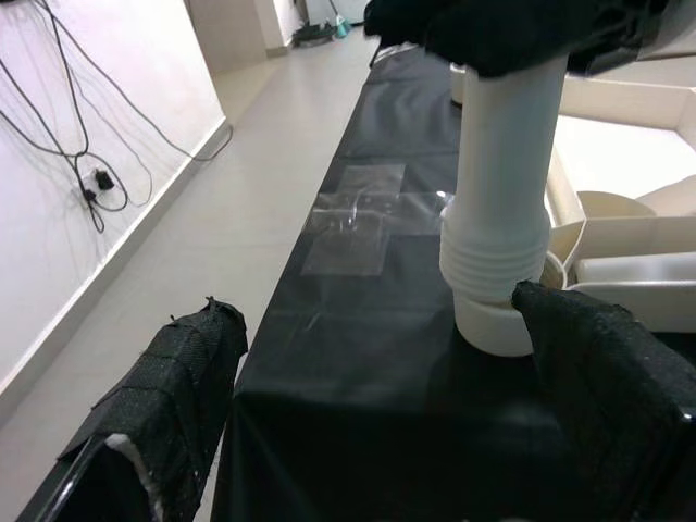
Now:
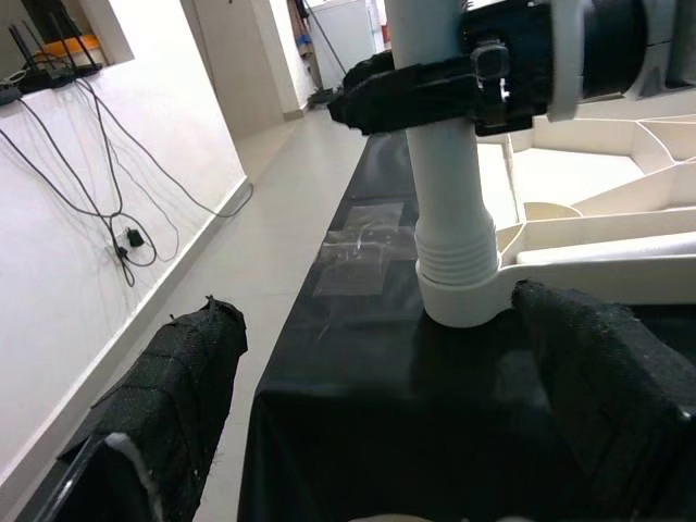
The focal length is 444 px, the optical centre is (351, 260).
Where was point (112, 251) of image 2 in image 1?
[79, 194]
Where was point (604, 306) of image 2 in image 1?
on the gripper
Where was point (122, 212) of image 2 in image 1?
[88, 152]
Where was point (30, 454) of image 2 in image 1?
out of view
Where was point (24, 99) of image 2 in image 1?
out of view
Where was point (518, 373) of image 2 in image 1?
hidden
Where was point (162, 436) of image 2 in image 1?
on the gripper
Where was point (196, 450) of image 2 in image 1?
on the gripper
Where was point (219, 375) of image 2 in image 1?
on the gripper
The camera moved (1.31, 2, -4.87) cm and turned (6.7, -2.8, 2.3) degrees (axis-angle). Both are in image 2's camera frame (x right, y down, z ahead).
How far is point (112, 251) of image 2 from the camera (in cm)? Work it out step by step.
In image 1: (79, 194)
Lens distortion: small
Without the rotation = (79, 194) rotated by (-6.7, 2.8, -2.3) degrees = (109, 258)
Shift in y = 258 - 251 = 7 px, too small to triangulate
Estimated depth ≈ 144.1 cm
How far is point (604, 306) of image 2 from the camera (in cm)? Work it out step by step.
In image 1: it moves with the camera, so can't triangulate
Estimated depth ≈ 7.8 cm
